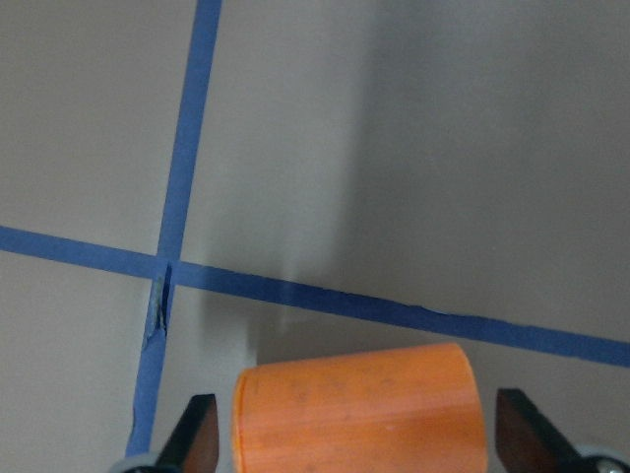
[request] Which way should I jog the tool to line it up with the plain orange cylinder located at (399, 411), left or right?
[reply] Right for the plain orange cylinder located at (399, 411).
